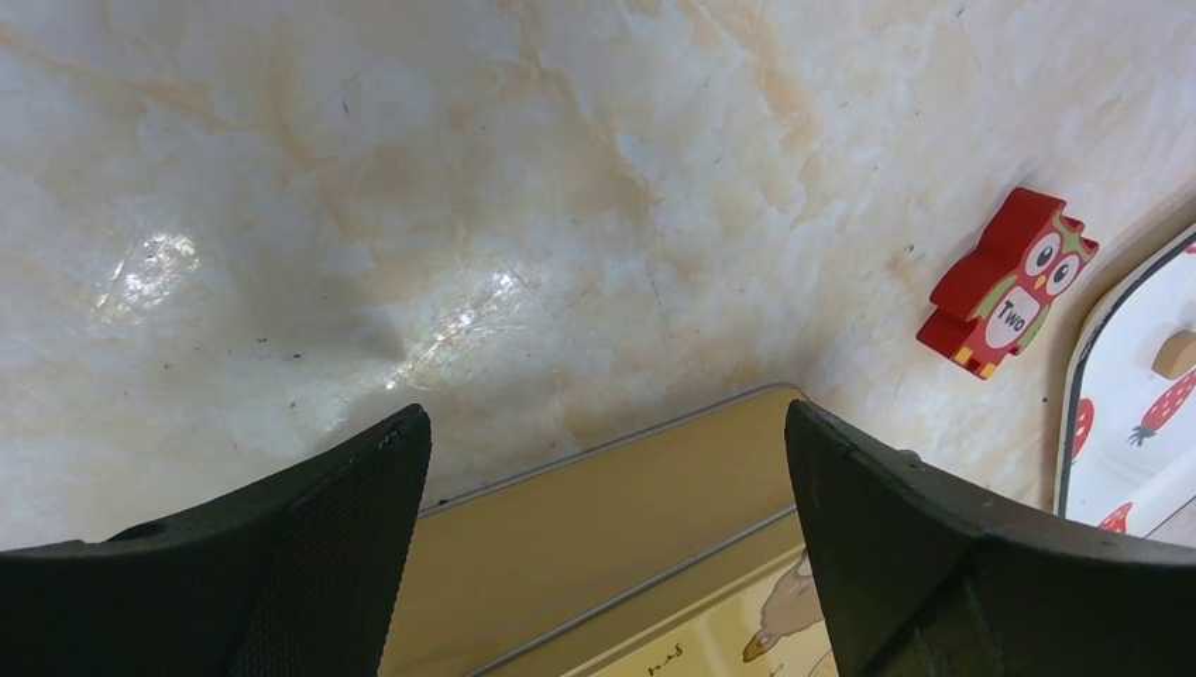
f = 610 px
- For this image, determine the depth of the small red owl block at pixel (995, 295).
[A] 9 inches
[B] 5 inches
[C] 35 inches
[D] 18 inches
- [A]
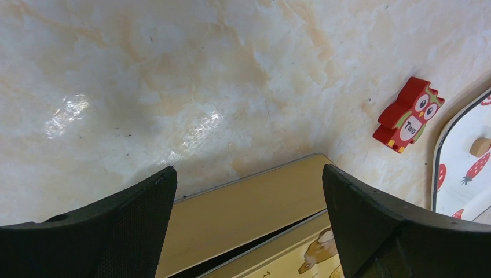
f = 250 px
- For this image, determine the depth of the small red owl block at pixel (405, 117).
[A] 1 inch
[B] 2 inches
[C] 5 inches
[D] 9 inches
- [D]
